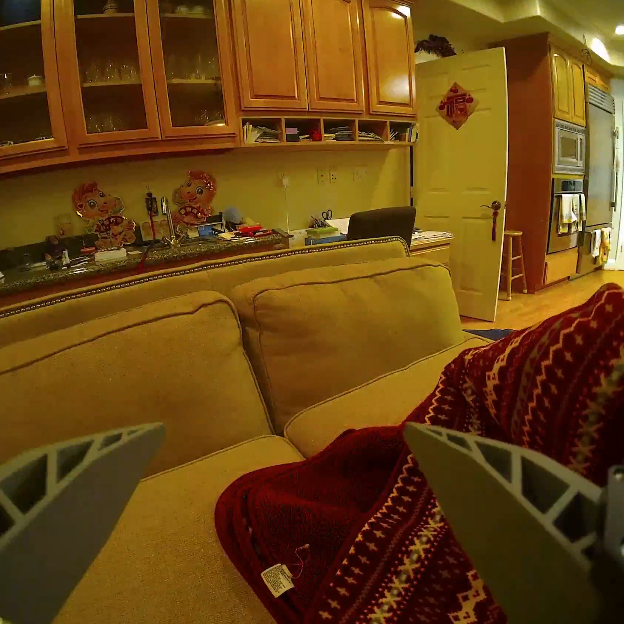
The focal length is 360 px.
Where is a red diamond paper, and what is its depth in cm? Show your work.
Position in the image: (457, 106)
Endpoints: (445, 120), (467, 91)
Size in pixels = √((467 − 445)² + (120 − 91)²) = 36 px
True size ≈ 25.6 cm
Distance from the camera = focal length × true size / size in pixels = 360 × 25.6 / 36 = 256.0 cm
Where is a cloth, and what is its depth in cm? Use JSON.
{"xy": [388, 611], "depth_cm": 31.2}
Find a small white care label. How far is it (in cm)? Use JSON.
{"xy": [275, 575], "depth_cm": 35.9}
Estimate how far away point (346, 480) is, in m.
0.49
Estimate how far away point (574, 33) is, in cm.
238.3
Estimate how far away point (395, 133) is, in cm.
238.3
